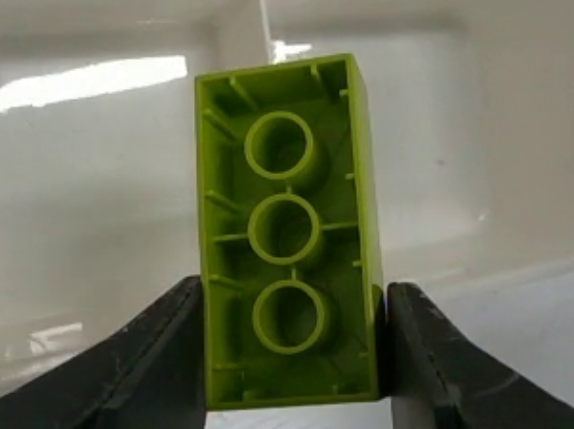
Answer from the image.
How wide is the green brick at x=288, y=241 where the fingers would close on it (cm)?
I'd estimate 3.3 centimeters.
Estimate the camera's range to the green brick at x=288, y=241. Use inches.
Somewhere near 5.8 inches.
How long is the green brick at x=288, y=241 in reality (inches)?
My estimate is 2.5 inches.
